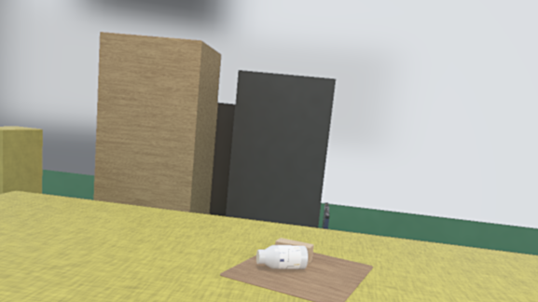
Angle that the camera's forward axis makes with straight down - 86°
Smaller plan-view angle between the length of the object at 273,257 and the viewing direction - 76°
